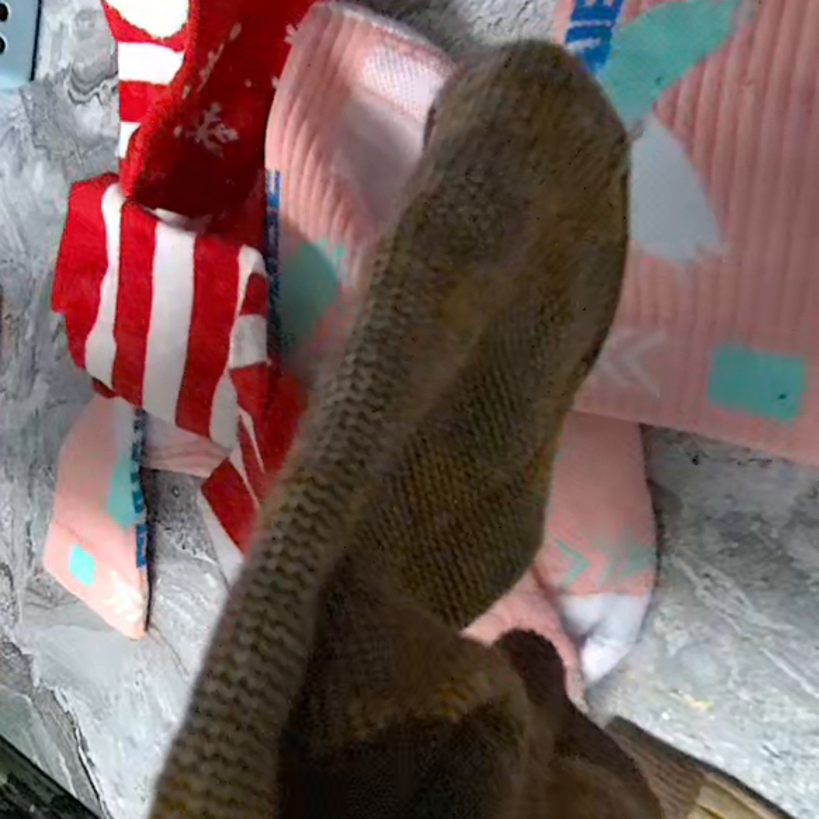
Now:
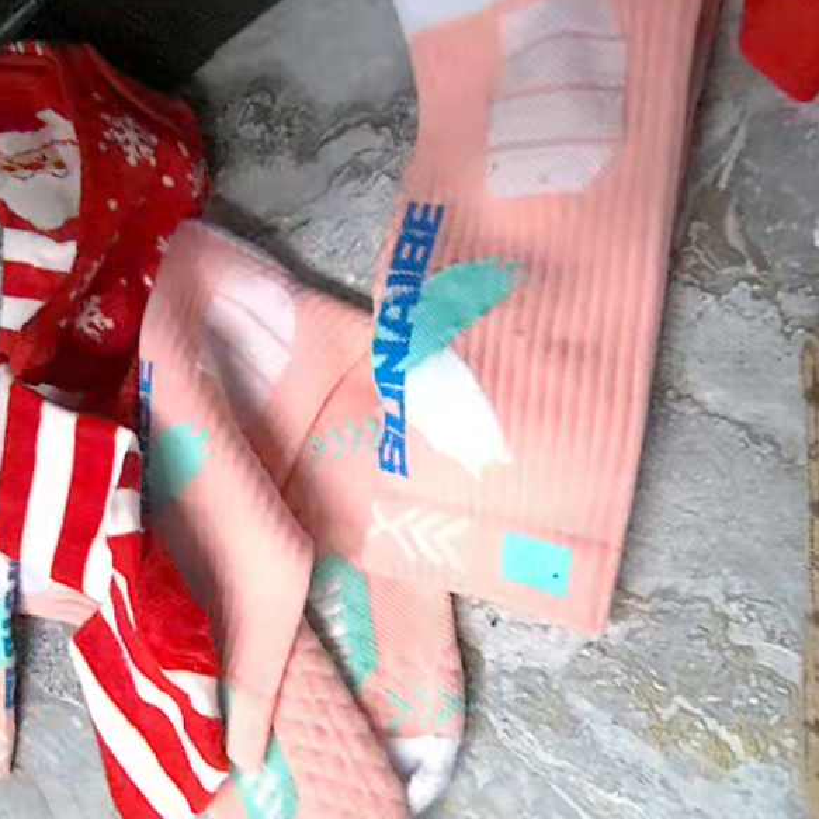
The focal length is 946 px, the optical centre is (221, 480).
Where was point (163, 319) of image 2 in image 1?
[292, 121]
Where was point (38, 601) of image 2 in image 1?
[165, 453]
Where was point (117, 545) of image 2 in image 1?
[242, 381]
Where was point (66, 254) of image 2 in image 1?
[181, 55]
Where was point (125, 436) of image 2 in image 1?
[249, 256]
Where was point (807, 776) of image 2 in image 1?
out of view
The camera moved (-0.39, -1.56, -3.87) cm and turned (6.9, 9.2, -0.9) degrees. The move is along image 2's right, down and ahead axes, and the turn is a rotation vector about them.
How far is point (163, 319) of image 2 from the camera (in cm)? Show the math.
Match in image 1: (292, 121)
Lens distortion: small, but non-square pixels can throw off triangulation
Depth by eye: about 35.9 cm
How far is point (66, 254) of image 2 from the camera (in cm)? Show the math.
Match in image 1: (181, 55)
Lens distortion: small, but non-square pixels can throw off triangulation
Depth by eye: about 42.9 cm
